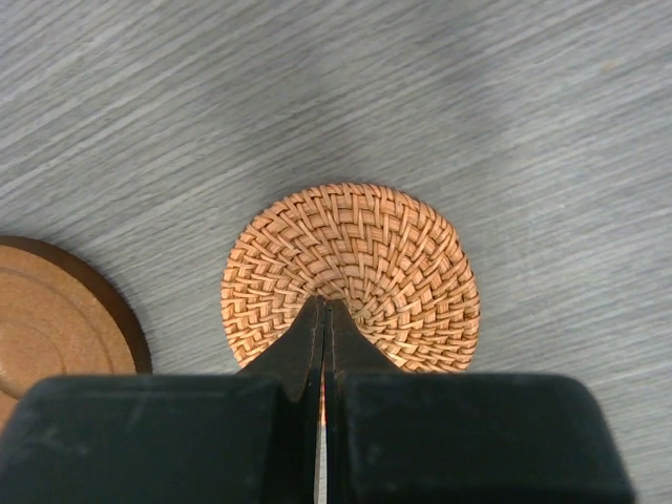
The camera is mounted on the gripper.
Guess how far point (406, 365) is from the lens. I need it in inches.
roughly 6.1 in

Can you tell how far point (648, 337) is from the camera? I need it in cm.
roughly 14.8 cm

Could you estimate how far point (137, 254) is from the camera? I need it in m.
roughly 0.162 m

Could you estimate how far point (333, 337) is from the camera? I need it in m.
roughly 0.103 m

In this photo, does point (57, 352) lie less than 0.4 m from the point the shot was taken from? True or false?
true

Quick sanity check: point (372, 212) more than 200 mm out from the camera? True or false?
false

